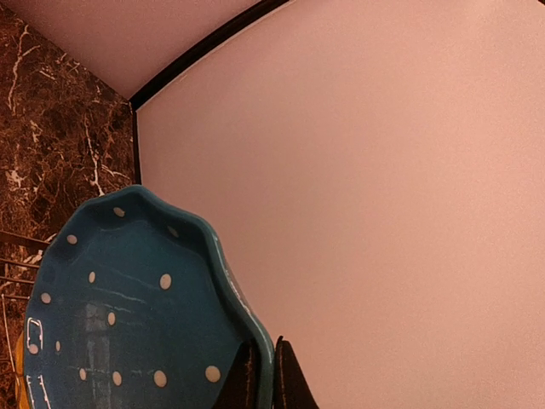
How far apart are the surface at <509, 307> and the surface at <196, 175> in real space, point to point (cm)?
About 52.5 centimetres apart.
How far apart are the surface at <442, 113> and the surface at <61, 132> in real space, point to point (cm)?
About 60.7 centimetres apart.
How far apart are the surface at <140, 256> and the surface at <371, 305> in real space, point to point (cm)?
About 28.1 centimetres apart.
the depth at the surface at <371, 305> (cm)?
It's roughly 31.9 centimetres from the lens.
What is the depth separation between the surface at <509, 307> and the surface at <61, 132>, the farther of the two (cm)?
Estimated 16.3 centimetres.
